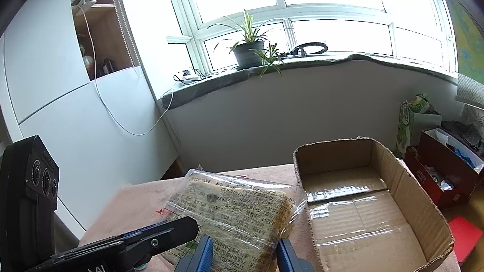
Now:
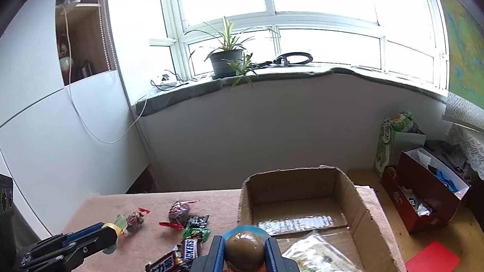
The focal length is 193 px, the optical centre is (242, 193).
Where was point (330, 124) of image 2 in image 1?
[353, 108]
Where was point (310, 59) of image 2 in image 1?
[325, 49]
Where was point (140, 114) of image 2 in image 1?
[168, 106]
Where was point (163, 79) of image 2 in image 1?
[184, 74]
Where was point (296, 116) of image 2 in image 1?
[321, 101]
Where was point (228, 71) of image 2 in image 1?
[253, 61]
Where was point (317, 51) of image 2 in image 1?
[331, 41]
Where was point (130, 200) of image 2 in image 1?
[169, 184]
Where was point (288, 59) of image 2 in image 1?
[305, 49]
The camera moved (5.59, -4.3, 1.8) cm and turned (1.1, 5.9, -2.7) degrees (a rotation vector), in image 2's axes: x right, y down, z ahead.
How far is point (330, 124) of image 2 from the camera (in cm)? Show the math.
Same point in image 1: (353, 108)
Lens distortion: too large to triangulate
Depth by eye ≈ 68.5 cm
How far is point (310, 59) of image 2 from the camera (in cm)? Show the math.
Same point in image 1: (325, 49)
Lens distortion: too large to triangulate
Depth by eye ≈ 96.5 cm
